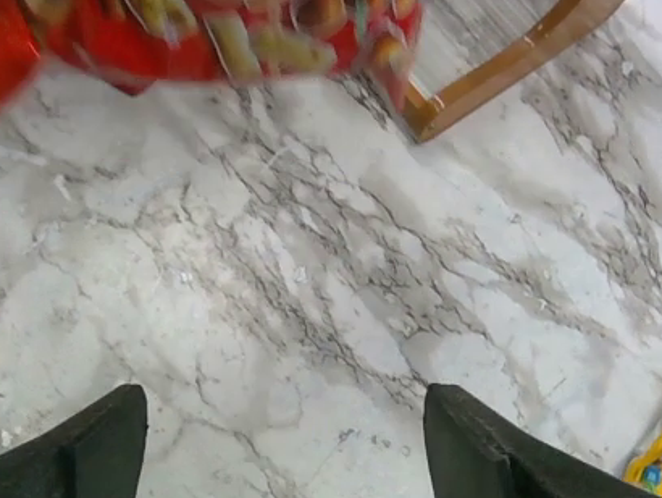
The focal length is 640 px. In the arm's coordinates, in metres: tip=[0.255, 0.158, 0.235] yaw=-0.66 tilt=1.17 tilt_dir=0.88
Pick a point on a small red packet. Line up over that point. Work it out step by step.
Small red packet: pixel (138, 5)
Where the gripper would land: (264, 461)
Gap right in the picture ≈ -0.031 m
Gap up in the picture ≈ 0.066 m
Picture right, in the arm's axes = (cos(yaw), sin(yaw)) = (cos(-0.66), sin(-0.66)) = (0.790, -0.613)
Picture up, in the arm's axes = (-sin(yaw), cos(yaw)) = (0.613, 0.790)
Move = gap right × picture right + gap up × picture up = -0.031 × (0.790, -0.613) + 0.066 × (0.613, 0.790) = (0.016, 0.071) m
New position = tip + move = (0.255, 0.158) + (0.016, 0.071) = (0.271, 0.229) m
Distance to move = √(0.016² + 0.071²) = 0.073 m
Already lined up (within 0.02 m)? 0.073 ≥ 0.02, so no
